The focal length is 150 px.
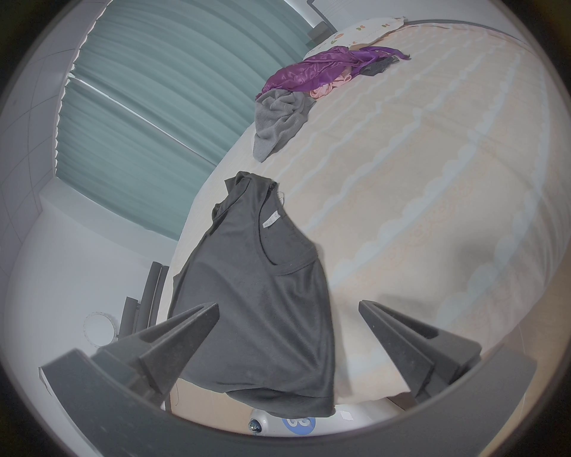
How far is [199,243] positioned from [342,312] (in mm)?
487

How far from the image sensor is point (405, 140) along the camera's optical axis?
5.30 inches

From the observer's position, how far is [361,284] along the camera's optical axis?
118mm

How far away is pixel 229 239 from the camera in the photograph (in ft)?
1.08

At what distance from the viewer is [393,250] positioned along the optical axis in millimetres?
110

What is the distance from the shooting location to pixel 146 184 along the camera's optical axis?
150.3 centimetres

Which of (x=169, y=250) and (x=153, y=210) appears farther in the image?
(x=169, y=250)

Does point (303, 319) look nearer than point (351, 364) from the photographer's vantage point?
No

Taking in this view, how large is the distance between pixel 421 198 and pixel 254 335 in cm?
22.7

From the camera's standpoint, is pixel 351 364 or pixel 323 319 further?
pixel 323 319

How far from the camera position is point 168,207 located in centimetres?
185.2

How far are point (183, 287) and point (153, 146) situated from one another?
5.641 ft

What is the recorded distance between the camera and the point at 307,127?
0.32 meters

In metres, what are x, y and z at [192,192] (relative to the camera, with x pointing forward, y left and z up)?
(1.791, 1.204, 0.459)

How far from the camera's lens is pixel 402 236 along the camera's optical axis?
10.9cm

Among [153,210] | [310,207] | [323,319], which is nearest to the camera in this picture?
[323,319]

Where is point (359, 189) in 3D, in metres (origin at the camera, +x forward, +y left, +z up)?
(0.158, -0.082, 0.042)

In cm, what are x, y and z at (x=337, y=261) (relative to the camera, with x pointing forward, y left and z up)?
(14.4, -5.1, -3.2)

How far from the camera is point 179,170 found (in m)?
1.53

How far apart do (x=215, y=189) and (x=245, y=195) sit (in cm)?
46.0

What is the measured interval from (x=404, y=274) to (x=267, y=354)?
6.02 inches

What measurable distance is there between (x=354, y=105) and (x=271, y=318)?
1.215 feet

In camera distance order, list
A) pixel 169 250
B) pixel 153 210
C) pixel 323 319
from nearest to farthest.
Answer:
pixel 323 319, pixel 153 210, pixel 169 250
